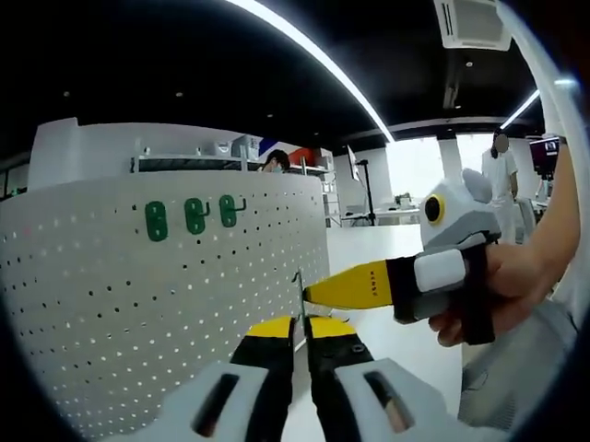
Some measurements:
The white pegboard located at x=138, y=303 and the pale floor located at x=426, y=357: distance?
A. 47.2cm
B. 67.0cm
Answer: A
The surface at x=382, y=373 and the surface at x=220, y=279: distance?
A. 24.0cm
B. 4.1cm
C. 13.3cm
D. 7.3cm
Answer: A
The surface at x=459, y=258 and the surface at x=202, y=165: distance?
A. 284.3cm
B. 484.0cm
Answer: A
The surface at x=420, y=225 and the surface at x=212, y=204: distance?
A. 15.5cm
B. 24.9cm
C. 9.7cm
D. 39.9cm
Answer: B
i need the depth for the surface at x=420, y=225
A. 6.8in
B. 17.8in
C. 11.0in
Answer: A
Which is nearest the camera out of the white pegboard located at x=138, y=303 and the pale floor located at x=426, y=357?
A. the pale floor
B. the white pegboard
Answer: B
